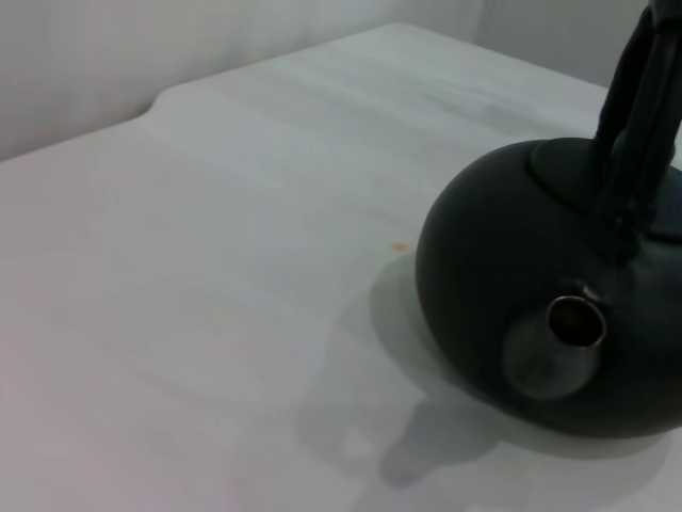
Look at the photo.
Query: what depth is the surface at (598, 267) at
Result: 20.9 centimeters.
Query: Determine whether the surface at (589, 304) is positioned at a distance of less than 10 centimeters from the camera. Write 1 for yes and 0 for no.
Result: 0
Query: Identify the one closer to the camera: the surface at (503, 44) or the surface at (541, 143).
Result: The surface at (541, 143).
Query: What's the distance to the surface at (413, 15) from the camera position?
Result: 75.4 centimeters.
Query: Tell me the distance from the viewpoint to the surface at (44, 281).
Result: 27.9 centimeters.
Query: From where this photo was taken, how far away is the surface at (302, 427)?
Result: 23.6 centimeters.
